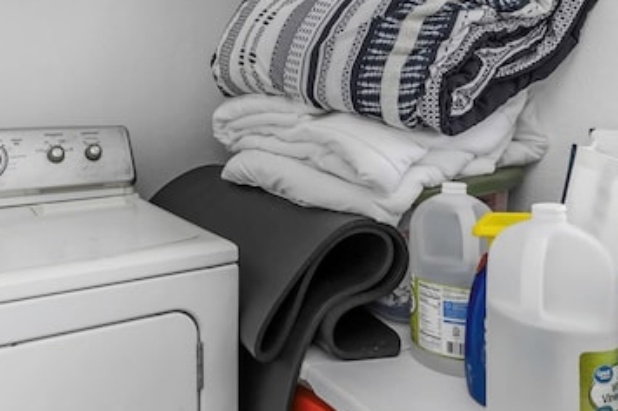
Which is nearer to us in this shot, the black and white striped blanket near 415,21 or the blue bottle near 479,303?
The blue bottle
